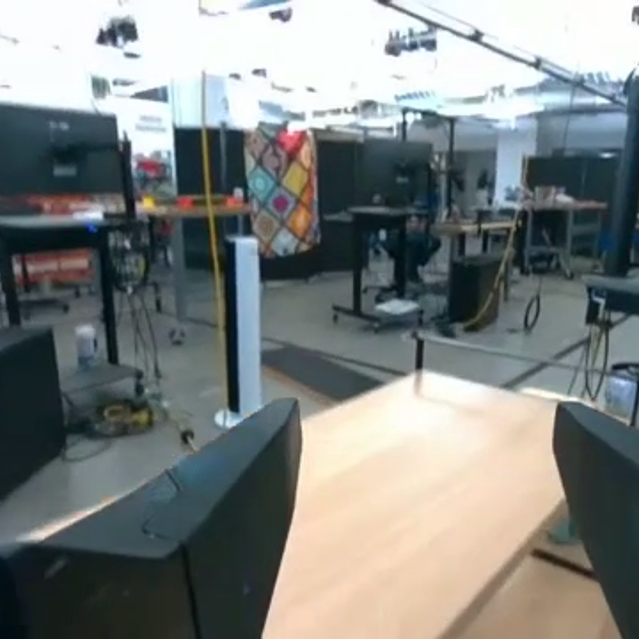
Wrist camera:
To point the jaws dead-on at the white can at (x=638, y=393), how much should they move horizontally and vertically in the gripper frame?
right 19.3cm, down 14.7cm
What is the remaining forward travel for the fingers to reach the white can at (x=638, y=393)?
30.7cm
